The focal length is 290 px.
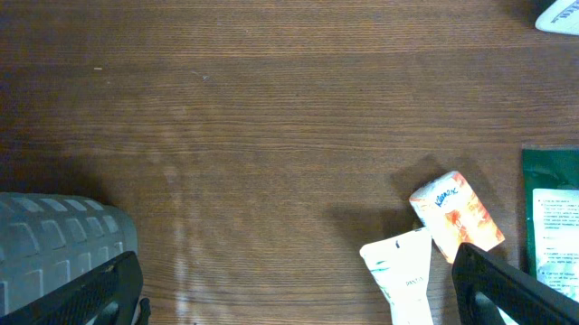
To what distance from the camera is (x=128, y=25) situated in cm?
33.8

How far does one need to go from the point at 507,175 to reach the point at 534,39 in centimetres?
14.5

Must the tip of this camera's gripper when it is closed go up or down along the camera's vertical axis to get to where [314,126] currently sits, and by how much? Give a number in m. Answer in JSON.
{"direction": "up", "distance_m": 0.073}

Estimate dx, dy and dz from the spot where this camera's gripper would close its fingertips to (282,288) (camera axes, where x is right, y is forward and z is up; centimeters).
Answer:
(-0.7, 21.2, -9.8)

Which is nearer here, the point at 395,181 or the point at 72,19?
the point at 395,181

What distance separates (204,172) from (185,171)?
22 millimetres

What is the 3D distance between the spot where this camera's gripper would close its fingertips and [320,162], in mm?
223

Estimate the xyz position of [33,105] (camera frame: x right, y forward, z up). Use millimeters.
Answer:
(-301, 341, 68)

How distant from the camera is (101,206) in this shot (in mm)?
283

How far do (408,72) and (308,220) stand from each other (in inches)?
7.45

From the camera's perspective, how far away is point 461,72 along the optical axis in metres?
0.306

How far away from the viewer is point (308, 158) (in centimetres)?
31.4

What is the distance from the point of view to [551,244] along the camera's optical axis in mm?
279

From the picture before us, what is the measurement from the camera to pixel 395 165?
30.6 centimetres

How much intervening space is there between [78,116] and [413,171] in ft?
1.246

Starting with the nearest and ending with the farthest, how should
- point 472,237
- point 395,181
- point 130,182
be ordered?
point 472,237, point 395,181, point 130,182

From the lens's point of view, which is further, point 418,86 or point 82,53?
point 82,53

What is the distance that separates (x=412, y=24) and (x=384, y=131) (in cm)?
12.0

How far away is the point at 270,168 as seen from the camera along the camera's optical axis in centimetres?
31.6

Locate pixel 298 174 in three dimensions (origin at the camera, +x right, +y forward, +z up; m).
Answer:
(0.009, 0.313, -0.012)

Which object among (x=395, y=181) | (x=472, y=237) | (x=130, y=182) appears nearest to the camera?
(x=472, y=237)

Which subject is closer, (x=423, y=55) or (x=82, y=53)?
(x=423, y=55)

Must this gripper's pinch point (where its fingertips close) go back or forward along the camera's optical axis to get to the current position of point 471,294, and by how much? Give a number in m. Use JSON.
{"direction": "back", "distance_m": 0.019}

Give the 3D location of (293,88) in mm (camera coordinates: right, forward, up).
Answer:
(3, 319, 81)

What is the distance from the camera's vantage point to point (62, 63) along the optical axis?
13.44 inches

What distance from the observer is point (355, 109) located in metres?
0.313

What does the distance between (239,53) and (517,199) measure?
33.0 centimetres
